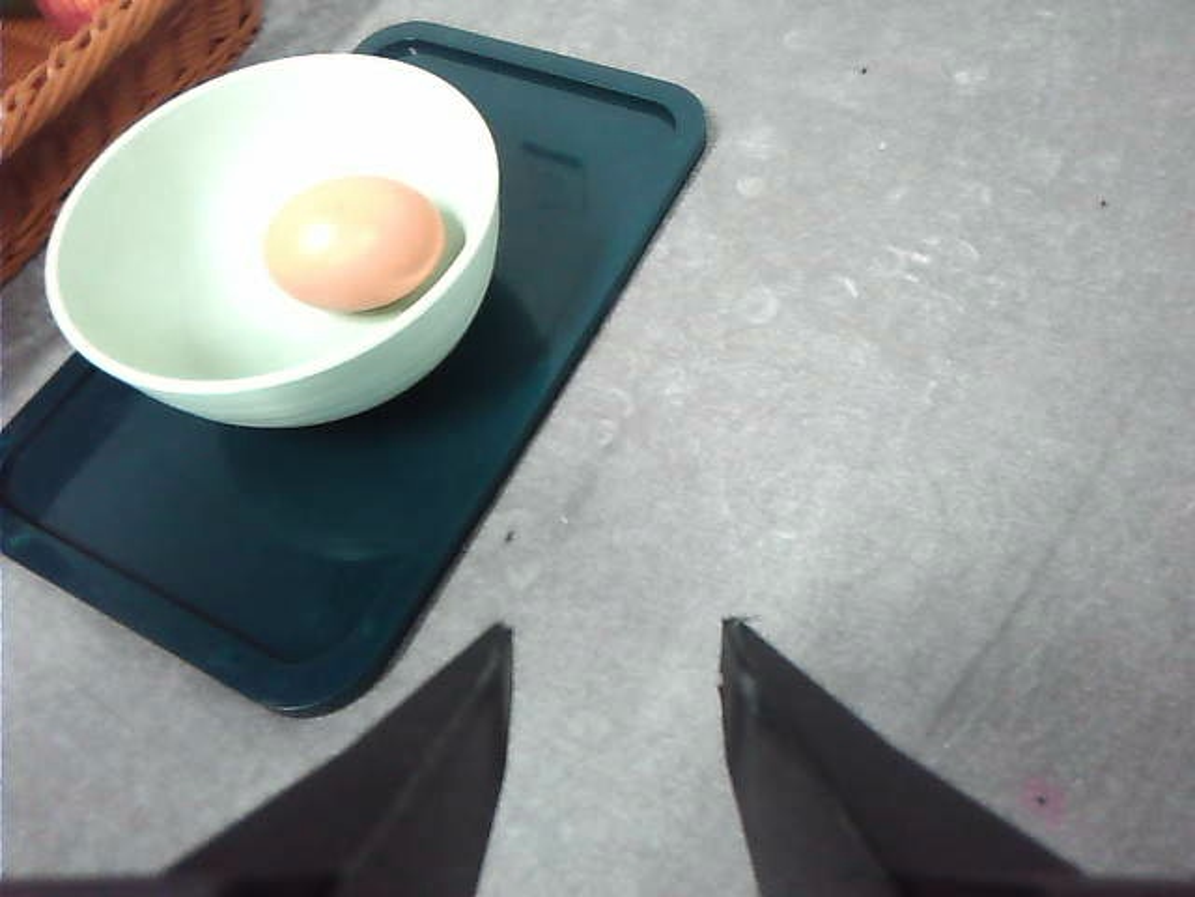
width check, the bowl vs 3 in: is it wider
yes

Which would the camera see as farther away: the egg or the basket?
the basket

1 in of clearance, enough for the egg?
no

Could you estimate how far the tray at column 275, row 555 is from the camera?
10.1 in

